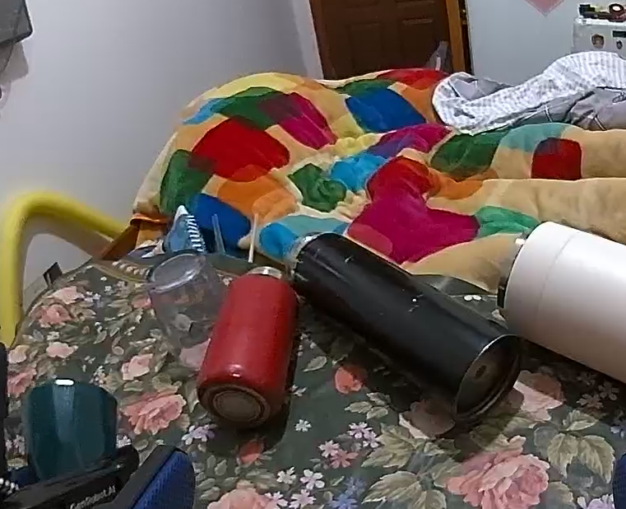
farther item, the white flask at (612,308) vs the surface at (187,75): surface at (187,75)
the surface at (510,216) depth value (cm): 65.1
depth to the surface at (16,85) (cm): 127.1
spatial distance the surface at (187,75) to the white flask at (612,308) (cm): 203.6
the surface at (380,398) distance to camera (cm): 33.8
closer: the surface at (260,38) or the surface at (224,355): surface at (224,355)
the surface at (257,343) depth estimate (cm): 34.3
